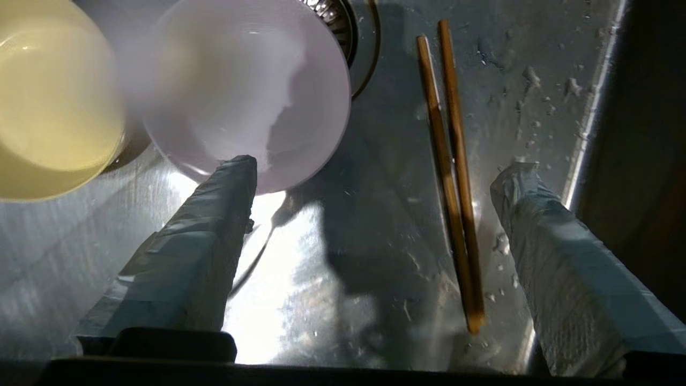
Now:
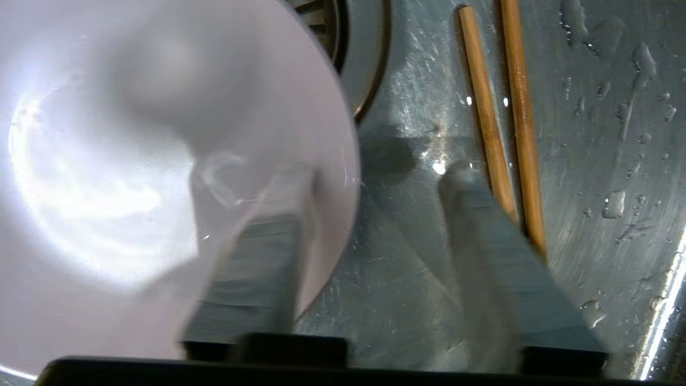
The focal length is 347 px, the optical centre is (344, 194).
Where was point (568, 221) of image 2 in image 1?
[487, 172]
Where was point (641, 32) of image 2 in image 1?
[528, 60]
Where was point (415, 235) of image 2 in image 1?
[387, 168]
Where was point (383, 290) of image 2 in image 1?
[365, 201]
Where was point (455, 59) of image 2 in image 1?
[416, 66]
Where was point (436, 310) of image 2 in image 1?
[398, 221]
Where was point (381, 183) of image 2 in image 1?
[369, 134]
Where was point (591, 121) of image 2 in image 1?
[499, 109]
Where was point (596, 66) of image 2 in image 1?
[501, 77]
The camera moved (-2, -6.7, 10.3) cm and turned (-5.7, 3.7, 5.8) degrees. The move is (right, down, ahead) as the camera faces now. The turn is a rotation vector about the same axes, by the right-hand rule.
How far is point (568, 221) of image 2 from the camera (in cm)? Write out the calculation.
Match in image 1: (487, 172)
Lens distortion: small
Corrected for the turn = (487, 172) rotated by (5.7, -3.7, -5.8) degrees = (459, 125)
Disparity in x = 459 - 568 = -109 px
Pixels from centre = 459 - 344 = 115 px
Depth = (focal length * move right - pixels from centre * move ahead) / disparity = (347 * (-2) - 115 * 10.3) / (-109) = (-694 - 1184.5) / (-109) = -1878.5 / (-109) = 17.2 cm
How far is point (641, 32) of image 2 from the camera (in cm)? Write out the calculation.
Match in image 1: (528, 60)
Lens distortion: small
Corrected for the turn = (528, 60) rotated by (5.7, -3.7, -5.8) degrees = (492, 6)
Disparity in x = 492 - 641 = -149 px
Pixels from centre = 492 - 344 = 148 px
Depth = (focal length * move right - pixels from centre * move ahead) / disparity = (347 * (-2) - 148 * 10.3) / (-149) = (-694 - 1524.4) / (-149) = -2218.4 / (-149) = 14.9 cm
